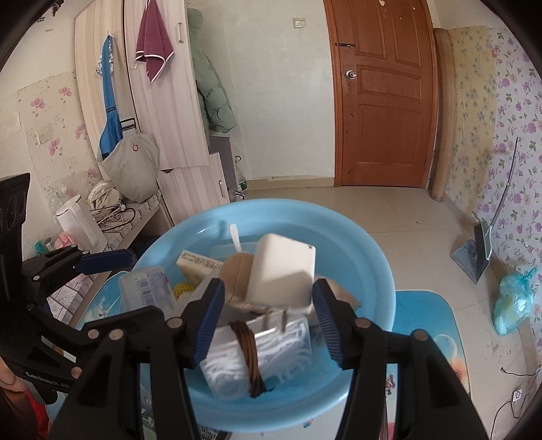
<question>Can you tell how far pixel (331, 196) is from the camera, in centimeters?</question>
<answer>146.5</answer>
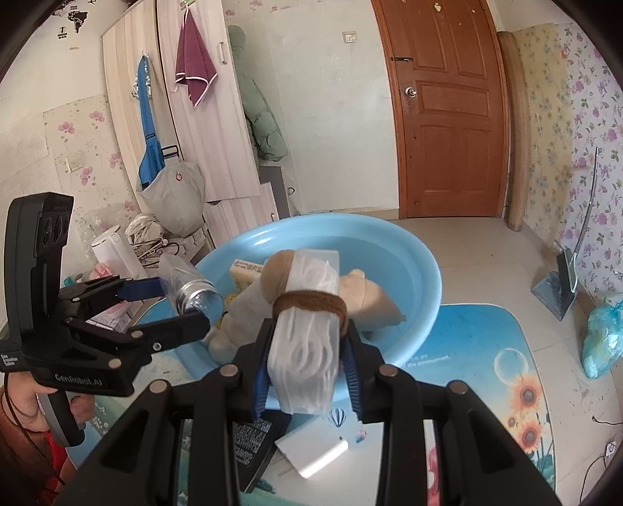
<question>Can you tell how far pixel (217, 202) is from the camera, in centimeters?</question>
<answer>96.9</answer>
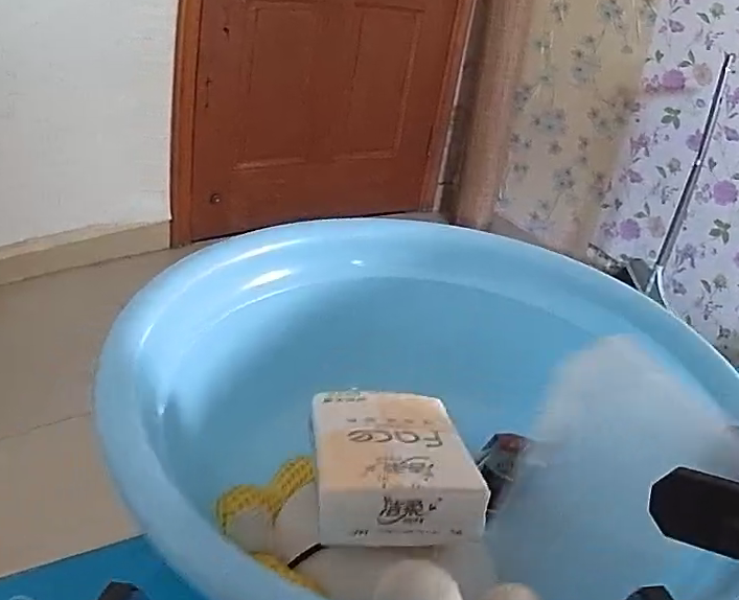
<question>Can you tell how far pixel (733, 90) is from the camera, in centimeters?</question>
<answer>127.9</answer>
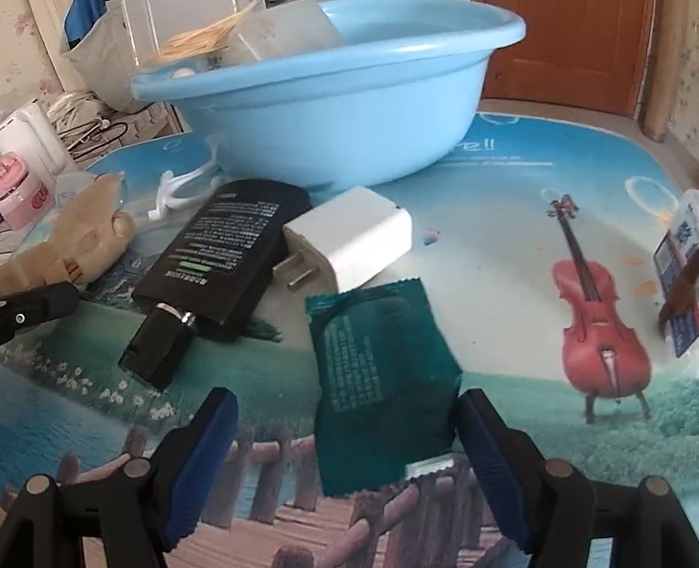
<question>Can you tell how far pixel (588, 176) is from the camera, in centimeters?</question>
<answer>20.5</answer>
